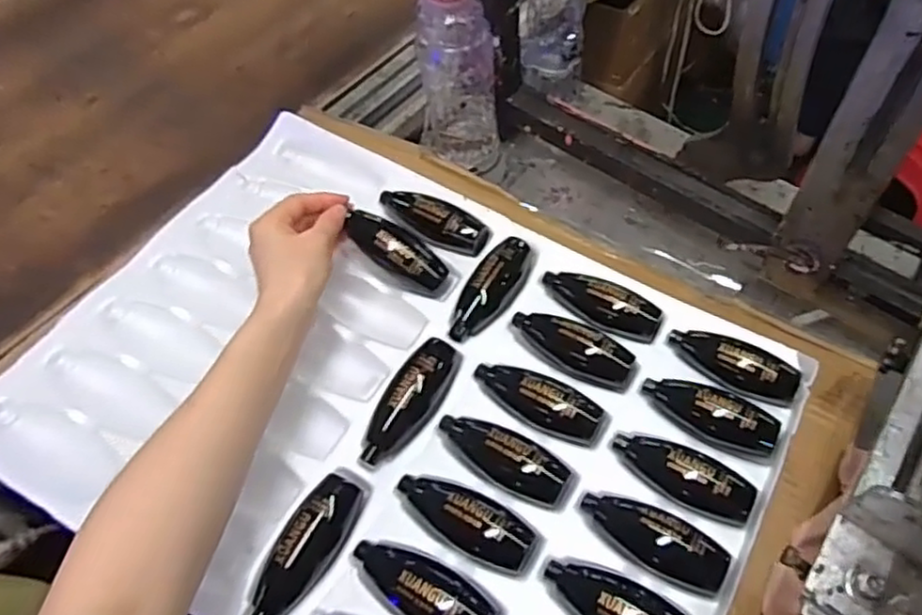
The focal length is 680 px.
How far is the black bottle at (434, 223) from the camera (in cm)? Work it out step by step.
Edge pixels: (383, 191), (484, 248)
Actual size ~ 9.9 cm
Size in pixels = sqrt((484 - 383)**2 + (248 - 191)**2) = 116 px
Distance = focal length * actual size / size in pixels = 680 * 9.9 / 116 = 58.0 cm
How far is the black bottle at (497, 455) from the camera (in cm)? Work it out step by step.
Edge pixels: (441, 421), (565, 492)
Actual size ~ 10.0 cm
Size in pixels = sqrt((565 - 441)**2 + (492 - 421)**2) = 143 px
Distance = focal length * actual size / size in pixels = 680 * 10.0 / 143 = 47.6 cm
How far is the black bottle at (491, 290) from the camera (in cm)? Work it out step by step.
Edge pixels: (523, 240), (456, 342)
Actual size ~ 9.8 cm
Size in pixels = sqrt((523 - 456)**2 + (342 - 240)**2) = 122 px
Distance = focal length * actual size / size in pixels = 680 * 9.8 / 122 = 54.6 cm
